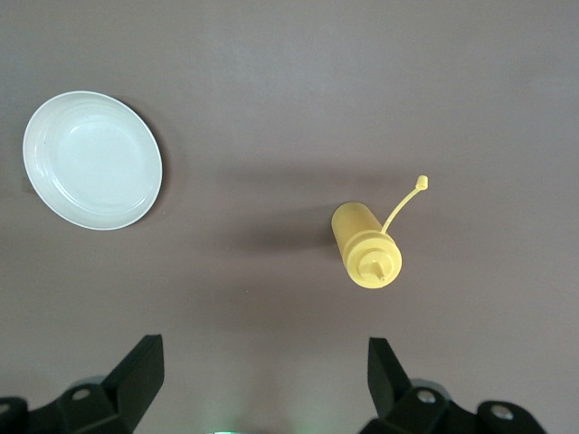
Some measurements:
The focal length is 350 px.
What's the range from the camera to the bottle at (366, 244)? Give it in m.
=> 0.384 meters
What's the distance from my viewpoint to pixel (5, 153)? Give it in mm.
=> 522 millimeters
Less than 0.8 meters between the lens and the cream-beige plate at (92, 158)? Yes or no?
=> Yes
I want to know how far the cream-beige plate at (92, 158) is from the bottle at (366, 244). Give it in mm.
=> 418 millimeters
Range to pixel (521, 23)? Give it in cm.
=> 46.5 centimeters
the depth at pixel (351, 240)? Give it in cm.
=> 40.5 centimeters
